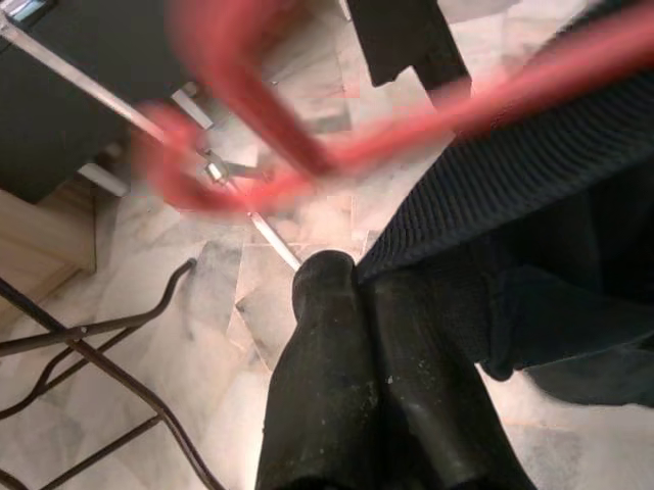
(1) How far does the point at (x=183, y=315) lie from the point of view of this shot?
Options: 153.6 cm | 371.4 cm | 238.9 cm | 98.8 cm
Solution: 98.8 cm
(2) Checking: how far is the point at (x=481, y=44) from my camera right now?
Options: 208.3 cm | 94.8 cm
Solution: 94.8 cm
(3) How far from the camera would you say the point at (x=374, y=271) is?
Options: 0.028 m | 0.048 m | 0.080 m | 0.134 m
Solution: 0.080 m
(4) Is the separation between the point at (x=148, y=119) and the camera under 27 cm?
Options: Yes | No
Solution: No
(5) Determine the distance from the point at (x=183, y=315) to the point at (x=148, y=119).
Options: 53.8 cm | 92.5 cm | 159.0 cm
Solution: 53.8 cm
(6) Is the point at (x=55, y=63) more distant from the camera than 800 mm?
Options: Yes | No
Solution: No
